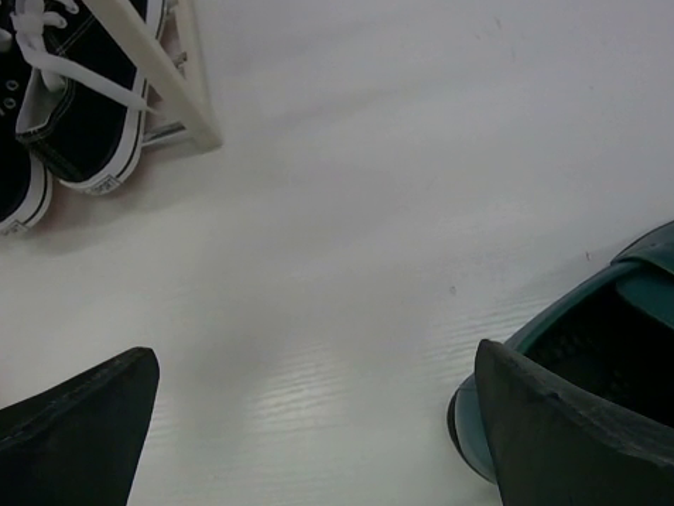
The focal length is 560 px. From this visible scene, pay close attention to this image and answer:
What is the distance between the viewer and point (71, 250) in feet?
1.429

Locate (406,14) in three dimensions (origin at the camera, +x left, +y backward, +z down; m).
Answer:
(-0.054, -0.448, -0.186)

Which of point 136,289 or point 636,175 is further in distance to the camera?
point 136,289

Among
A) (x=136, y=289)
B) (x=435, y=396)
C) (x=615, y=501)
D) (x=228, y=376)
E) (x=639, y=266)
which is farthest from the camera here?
(x=136, y=289)

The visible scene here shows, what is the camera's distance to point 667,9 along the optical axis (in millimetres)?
410

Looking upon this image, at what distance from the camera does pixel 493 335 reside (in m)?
0.361

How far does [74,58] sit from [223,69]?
121mm

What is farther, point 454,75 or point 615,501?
point 454,75

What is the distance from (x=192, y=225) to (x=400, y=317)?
0.564 feet

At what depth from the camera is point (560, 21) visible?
16.61 inches

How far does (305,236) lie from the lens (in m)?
0.405

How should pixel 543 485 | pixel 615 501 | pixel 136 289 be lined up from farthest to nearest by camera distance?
pixel 136 289
pixel 543 485
pixel 615 501

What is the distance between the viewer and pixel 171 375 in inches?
15.37

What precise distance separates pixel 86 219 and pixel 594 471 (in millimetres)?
436

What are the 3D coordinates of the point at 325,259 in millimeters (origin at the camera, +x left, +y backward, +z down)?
(8, -397, 5)

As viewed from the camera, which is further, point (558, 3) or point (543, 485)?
point (558, 3)

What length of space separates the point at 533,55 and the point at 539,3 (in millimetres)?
46

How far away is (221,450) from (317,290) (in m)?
0.126

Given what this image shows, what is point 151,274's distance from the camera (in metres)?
0.417

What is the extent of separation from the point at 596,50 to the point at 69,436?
0.429 metres

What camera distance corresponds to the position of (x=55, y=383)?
40.4cm

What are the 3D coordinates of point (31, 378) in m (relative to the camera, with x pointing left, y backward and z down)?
(0.229, -0.408, 0.094)

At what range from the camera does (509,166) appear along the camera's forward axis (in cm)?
39.4
